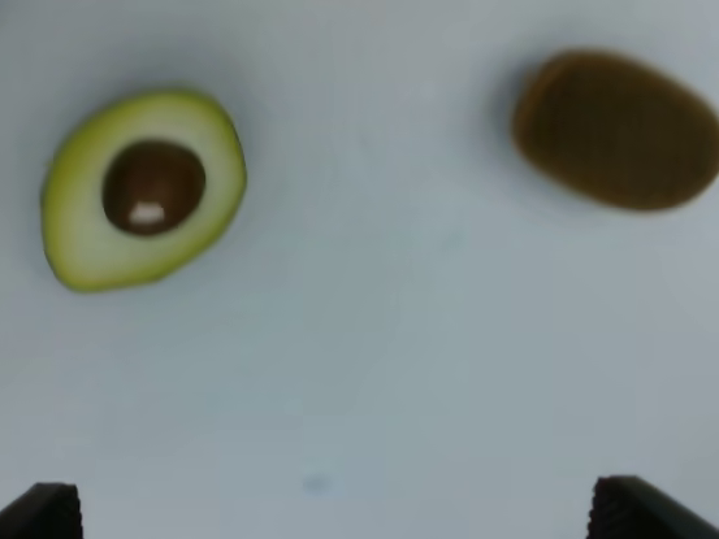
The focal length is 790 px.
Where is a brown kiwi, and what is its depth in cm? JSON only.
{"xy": [615, 127], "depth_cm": 29.8}
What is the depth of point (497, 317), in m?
0.337
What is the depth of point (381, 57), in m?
0.316
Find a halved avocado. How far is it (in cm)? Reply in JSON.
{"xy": [143, 188], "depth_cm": 27.4}
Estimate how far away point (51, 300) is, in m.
0.329
